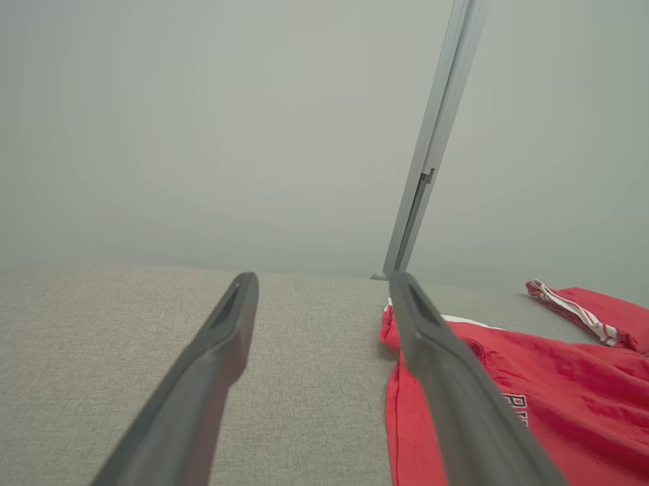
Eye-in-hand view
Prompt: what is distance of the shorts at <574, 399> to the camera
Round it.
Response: 0.29 meters.

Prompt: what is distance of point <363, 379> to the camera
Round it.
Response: 0.28 meters.

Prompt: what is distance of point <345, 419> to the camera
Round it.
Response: 0.24 meters.

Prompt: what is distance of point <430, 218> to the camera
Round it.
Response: 0.78 meters.

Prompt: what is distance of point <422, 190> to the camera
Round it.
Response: 0.75 meters.

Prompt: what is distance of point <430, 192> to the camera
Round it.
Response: 0.76 meters.

